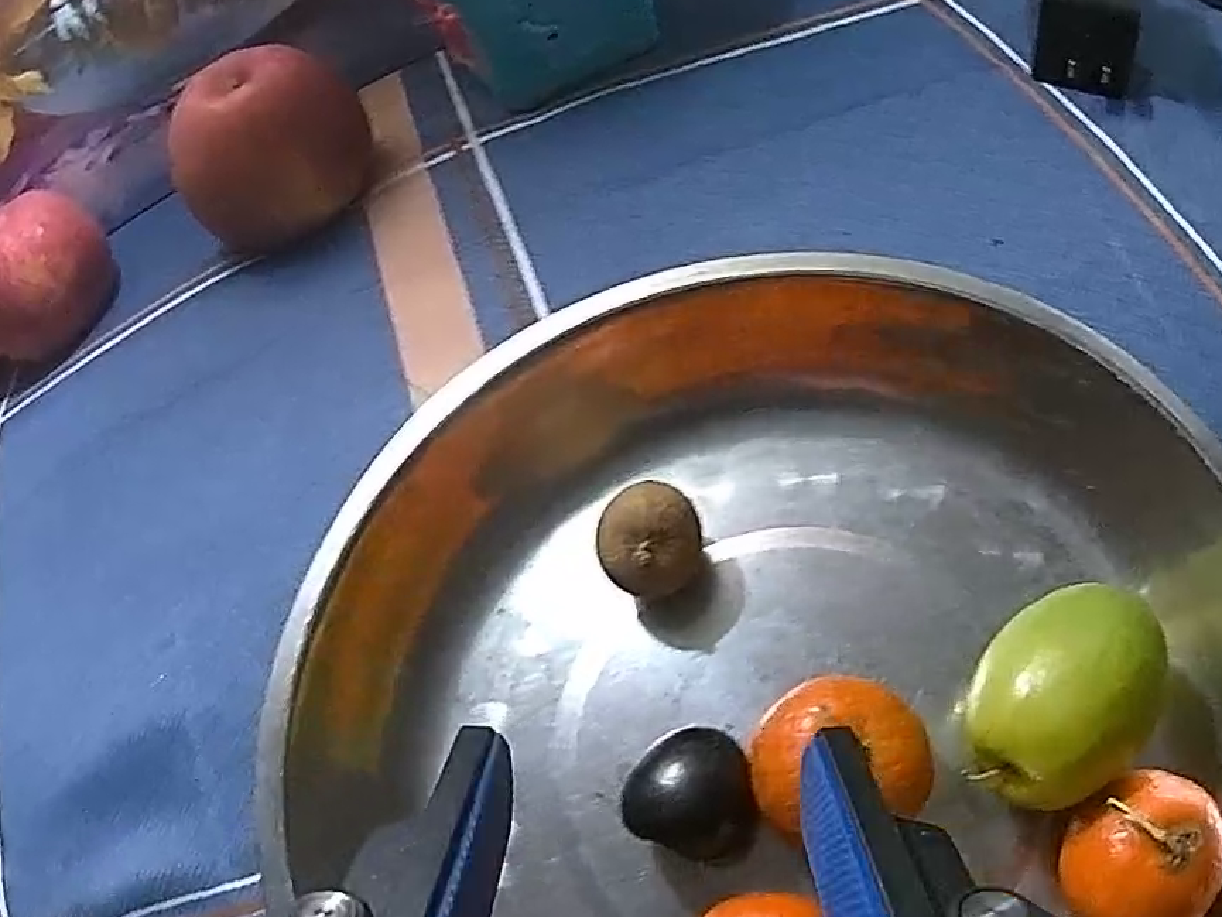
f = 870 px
### With y measured downward from the top of the image, whose center has the lower y number, the brown fruit at (650, 537) or the dark plum?
the brown fruit

### If a tool sweeps the brown fruit at (650, 537) leftward in the camera image, does the brown fruit at (650, 537) get closer to the black adapter?
no

### Sliding the green fruit at (1067, 693) straight sideways in the image until it meets the brown fruit at (650, 537), which direction would it travel: right or left?
left

### Is this statement false or true: the dark plum is not to the left of the green fruit at (1067, 693)?
false

### Working up from the photo's lower edge, would the dark plum be met sooner than the brown fruit at (650, 537)?
yes

### Which direction, left or right, must x grow across the image so that the dark plum gets a larger x than the black adapter?
left

